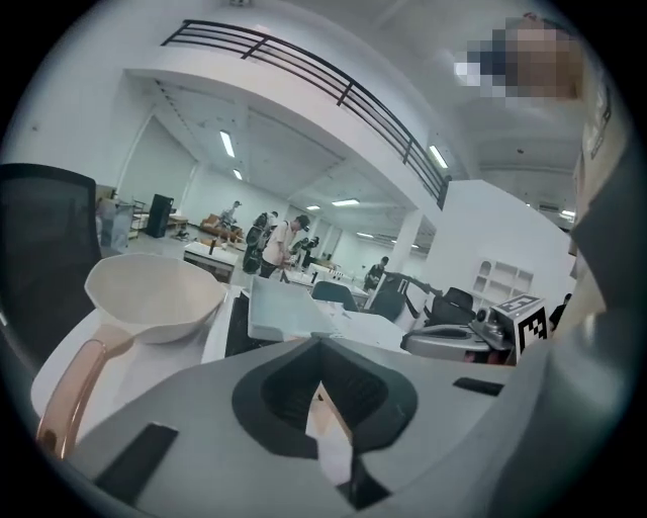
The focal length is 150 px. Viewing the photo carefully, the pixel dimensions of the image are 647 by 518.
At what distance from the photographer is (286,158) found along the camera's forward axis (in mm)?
3191

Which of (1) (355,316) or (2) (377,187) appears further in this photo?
(2) (377,187)

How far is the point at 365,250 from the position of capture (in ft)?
19.096

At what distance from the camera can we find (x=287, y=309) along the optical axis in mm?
336

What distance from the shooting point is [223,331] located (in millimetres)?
232

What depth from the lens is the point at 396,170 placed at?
86.69 inches

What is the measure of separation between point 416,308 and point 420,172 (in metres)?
2.851

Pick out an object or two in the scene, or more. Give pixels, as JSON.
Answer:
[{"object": "round pan", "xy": [153, 294]}]

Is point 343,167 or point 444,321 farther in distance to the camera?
point 343,167

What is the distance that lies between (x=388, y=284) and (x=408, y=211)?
5.741 ft

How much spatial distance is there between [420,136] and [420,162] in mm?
793

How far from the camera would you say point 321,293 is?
89.5 centimetres

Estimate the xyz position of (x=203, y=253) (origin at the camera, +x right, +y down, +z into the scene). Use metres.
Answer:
(-1.318, -0.053, 1.424)

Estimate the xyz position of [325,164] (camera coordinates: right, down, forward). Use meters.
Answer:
(0.046, -2.033, 2.970)

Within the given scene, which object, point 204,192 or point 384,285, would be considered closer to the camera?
point 384,285

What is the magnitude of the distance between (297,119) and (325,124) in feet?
1.200

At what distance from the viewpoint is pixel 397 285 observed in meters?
2.079

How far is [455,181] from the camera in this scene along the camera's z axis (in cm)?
274.0
